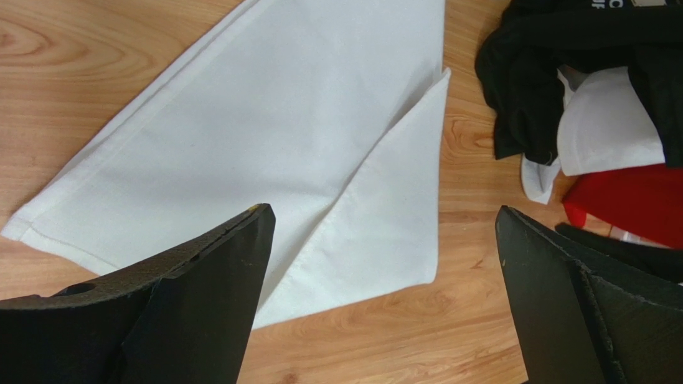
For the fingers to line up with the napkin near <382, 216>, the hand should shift 4 millimetres to the left.
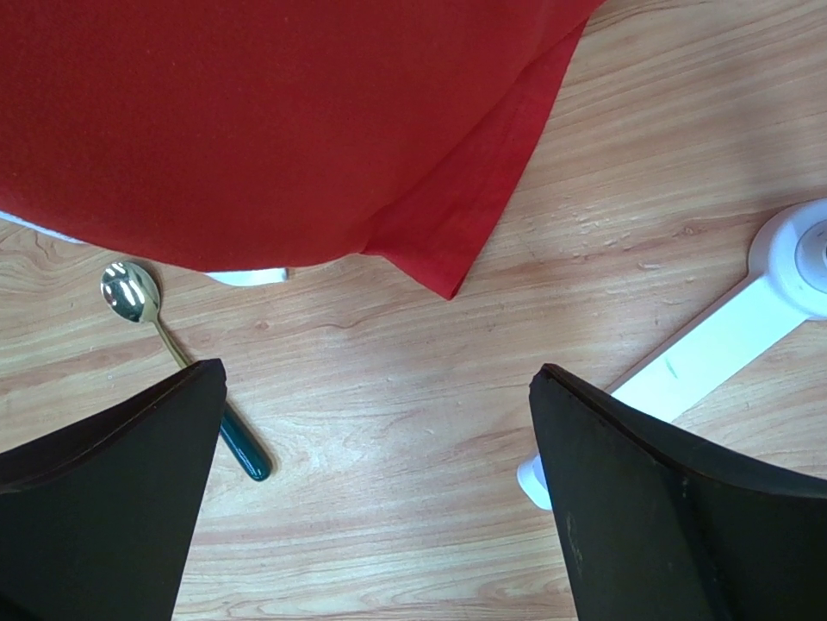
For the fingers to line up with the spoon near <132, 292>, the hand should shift 171 millimetres to the left.
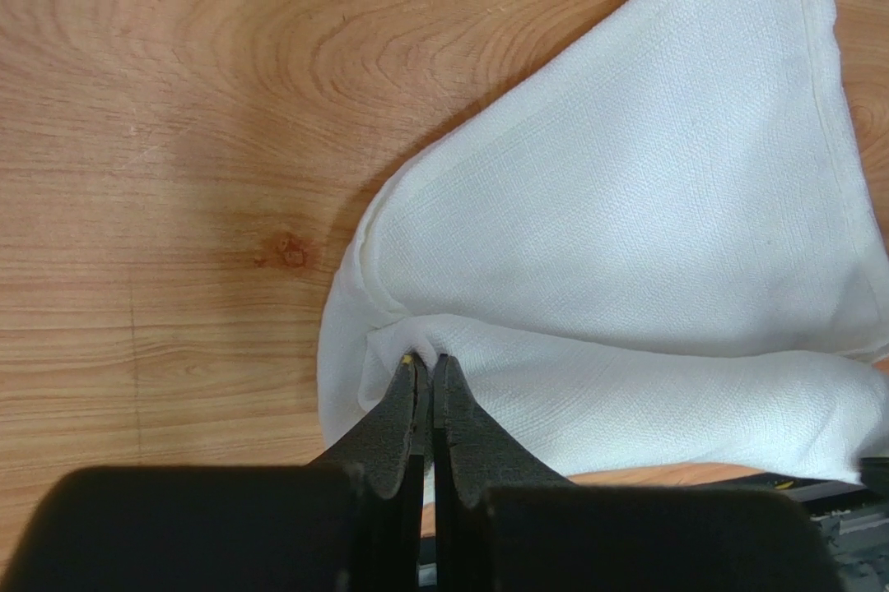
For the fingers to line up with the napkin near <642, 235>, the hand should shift 68 millimetres to the right.
